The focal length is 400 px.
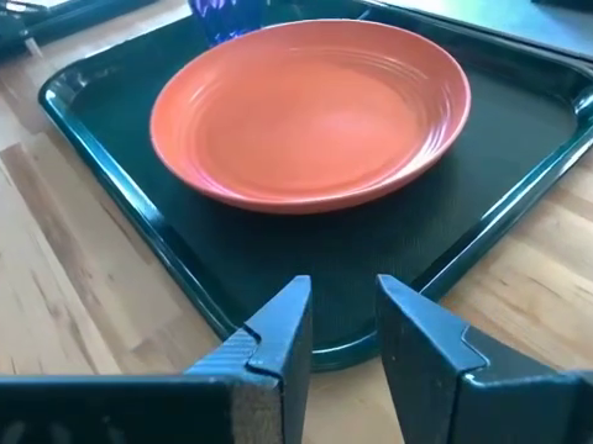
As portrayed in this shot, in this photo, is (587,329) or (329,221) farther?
(329,221)

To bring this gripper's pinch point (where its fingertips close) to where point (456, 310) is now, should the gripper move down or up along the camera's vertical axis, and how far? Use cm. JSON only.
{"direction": "down", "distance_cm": 3.0}

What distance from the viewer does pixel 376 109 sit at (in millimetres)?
343

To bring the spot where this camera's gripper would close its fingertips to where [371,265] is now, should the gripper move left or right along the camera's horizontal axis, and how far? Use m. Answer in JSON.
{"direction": "right", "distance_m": 0.032}

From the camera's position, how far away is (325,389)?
0.666 ft

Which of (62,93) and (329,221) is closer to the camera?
(329,221)

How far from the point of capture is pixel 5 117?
1.418ft

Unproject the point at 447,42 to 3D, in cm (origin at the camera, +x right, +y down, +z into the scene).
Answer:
(15.3, -18.1, 40.0)

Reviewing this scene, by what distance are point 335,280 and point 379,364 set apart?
5.7 centimetres

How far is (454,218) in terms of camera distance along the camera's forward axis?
0.865 ft

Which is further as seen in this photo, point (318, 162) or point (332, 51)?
point (332, 51)

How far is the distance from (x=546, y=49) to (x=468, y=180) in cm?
17.9

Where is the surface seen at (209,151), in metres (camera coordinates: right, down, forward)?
(-0.070, -0.057, 0.327)

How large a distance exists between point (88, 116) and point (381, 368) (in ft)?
1.200

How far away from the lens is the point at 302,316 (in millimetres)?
79

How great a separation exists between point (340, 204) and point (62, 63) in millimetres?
451

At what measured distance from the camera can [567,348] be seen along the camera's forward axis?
200 millimetres

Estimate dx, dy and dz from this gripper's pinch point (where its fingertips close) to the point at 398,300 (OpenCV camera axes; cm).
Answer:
(0.8, -0.2, -2.2)

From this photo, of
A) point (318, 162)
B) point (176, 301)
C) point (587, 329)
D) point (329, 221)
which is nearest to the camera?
point (587, 329)

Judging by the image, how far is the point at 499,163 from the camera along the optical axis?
0.957ft

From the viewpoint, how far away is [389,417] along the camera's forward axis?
19.0 centimetres

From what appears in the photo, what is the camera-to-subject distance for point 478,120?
328mm

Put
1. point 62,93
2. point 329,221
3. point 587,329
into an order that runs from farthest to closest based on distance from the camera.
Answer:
point 62,93 → point 329,221 → point 587,329

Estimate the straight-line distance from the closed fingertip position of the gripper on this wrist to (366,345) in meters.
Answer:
0.094

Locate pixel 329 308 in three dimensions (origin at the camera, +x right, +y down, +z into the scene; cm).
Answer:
(1.9, 5.0, 23.1)

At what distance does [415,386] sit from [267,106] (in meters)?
0.324
